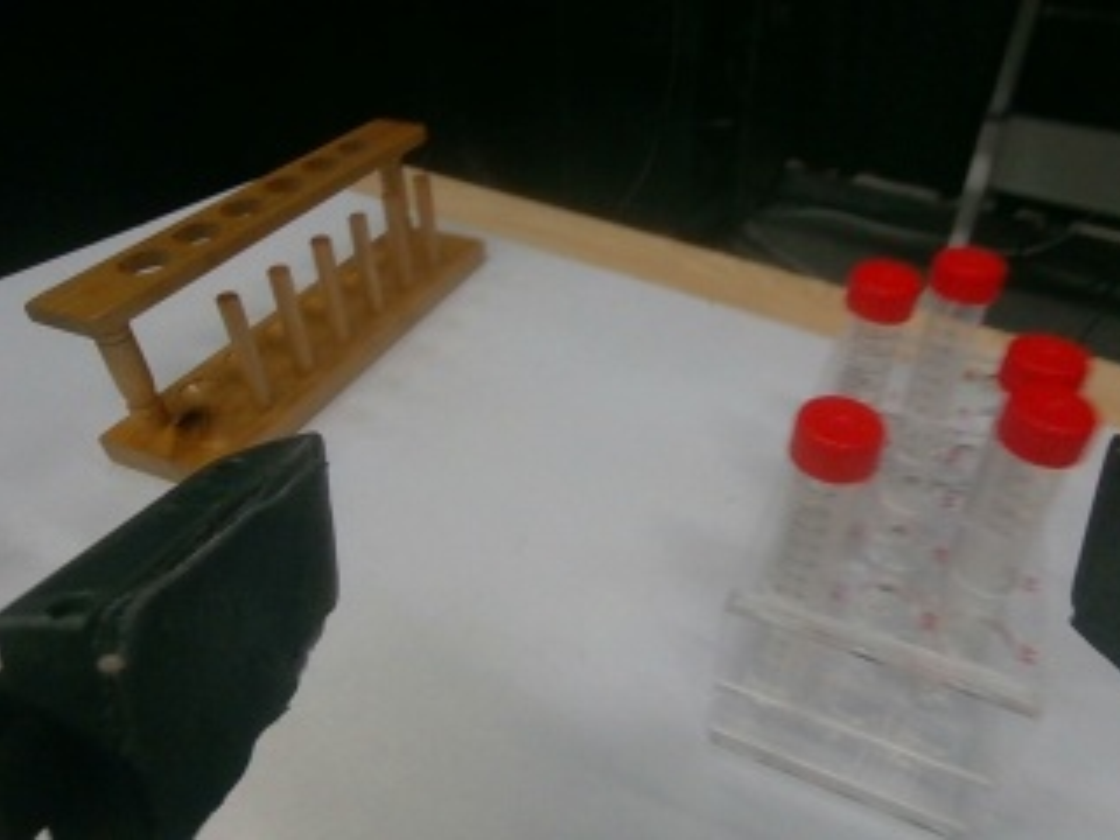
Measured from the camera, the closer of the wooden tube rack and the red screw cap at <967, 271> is the red screw cap.
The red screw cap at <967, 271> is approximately 2 cm in width.
